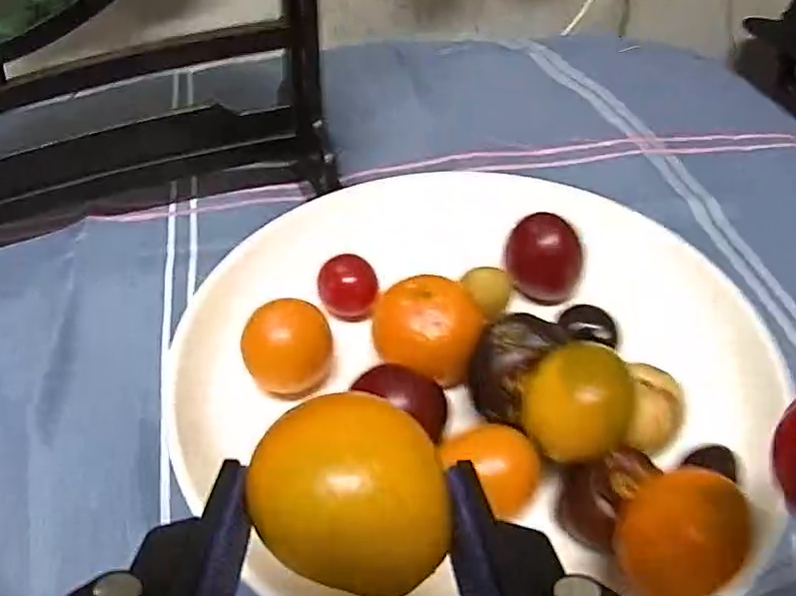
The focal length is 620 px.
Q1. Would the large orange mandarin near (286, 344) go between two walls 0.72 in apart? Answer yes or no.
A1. No

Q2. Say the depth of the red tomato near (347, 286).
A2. Approximately 10.6 in

